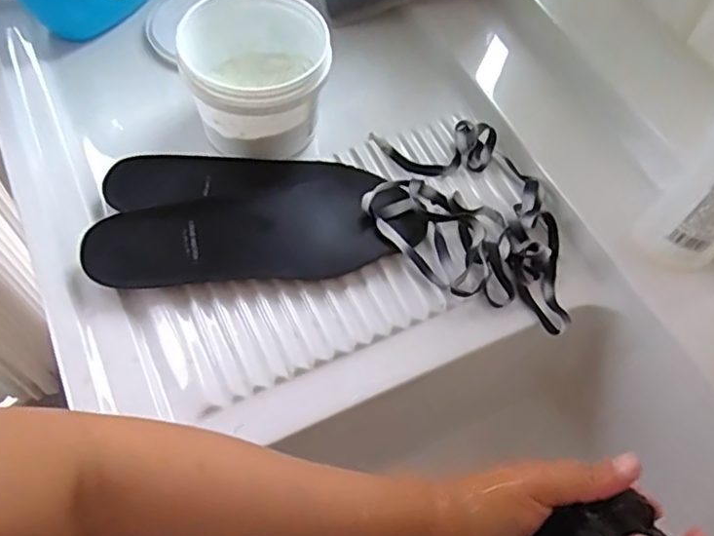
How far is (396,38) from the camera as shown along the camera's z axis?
0.71 meters

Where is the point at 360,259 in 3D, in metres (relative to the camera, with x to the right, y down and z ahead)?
(0.003, -0.007, 0.527)

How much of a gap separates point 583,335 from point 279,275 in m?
0.27

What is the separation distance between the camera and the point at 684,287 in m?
0.52

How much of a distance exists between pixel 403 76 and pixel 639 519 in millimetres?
548

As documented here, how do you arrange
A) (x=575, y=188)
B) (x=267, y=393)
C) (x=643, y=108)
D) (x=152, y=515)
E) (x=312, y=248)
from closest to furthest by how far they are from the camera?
(x=152, y=515) < (x=267, y=393) < (x=312, y=248) < (x=643, y=108) < (x=575, y=188)

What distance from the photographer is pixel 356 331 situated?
1.638ft

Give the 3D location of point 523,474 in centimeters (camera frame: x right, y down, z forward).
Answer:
(9.3, 11.6, 35.0)

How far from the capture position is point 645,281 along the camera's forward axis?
0.53 metres

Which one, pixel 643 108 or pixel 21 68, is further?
pixel 643 108

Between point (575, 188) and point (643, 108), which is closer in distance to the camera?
point (643, 108)

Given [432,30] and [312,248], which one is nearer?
[312,248]

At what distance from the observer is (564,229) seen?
1.837ft

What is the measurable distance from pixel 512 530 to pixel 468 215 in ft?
0.92

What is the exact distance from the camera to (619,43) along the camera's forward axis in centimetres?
69.5

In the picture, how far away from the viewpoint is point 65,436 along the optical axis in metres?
0.29

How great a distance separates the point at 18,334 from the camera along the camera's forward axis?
38.77 inches

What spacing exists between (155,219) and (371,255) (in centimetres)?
17.9

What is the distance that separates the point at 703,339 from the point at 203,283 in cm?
40.2

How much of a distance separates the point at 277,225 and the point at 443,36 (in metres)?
0.34

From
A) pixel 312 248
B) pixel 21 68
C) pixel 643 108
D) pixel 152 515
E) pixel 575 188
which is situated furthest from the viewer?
pixel 575 188

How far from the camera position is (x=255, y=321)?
492 mm

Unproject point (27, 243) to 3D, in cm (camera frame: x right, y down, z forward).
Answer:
(-40.4, -3.0, 75.9)
